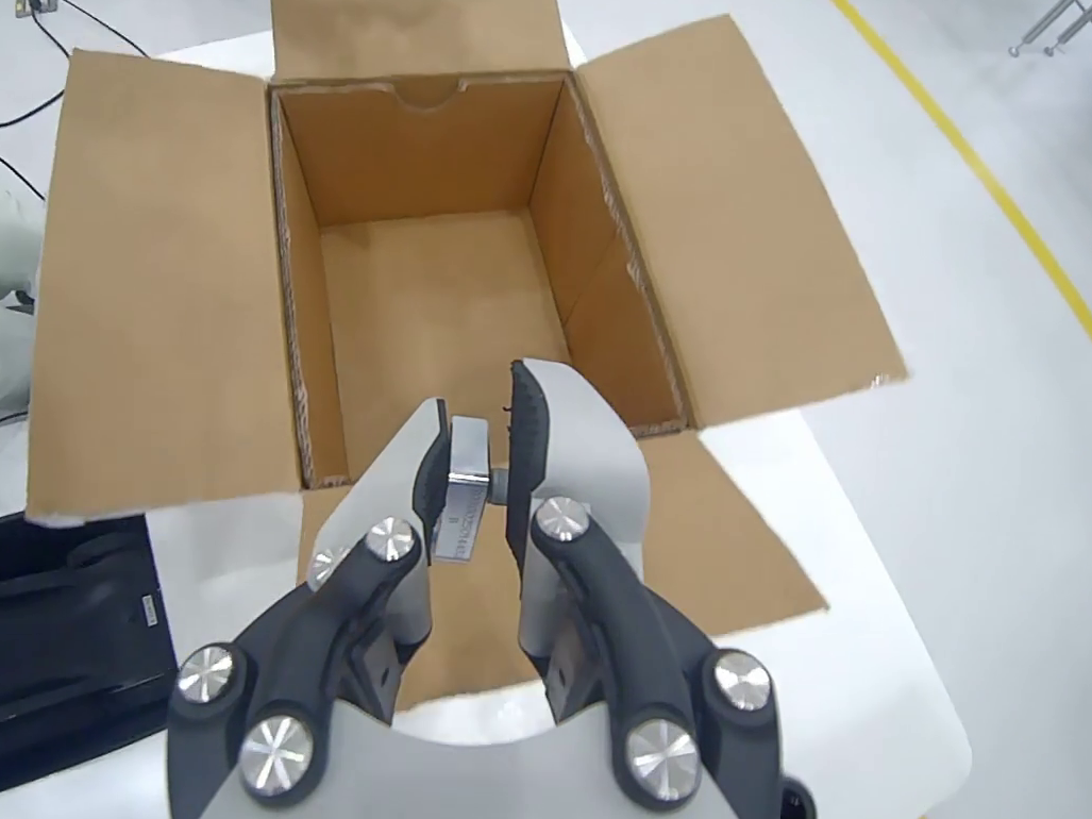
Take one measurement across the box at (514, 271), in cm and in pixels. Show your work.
Actual size: about 48.8 cm
Edges: (50, 197), (889, 332)
Apparent size = sqrt((889 - 50)^2 + (332 - 197)^2) = 850 px
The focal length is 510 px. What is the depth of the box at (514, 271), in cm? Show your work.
Depth = focal length * actual size / apparent size = 510 * 48.8 / 850 = 29.3 cm
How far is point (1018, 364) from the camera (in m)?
1.460
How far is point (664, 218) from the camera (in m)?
0.336
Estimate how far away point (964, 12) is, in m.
2.180
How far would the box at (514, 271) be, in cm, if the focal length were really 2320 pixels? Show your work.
Depth = focal length * actual size / apparent size = 2320 * 48.8 / 850 = 133.2 cm
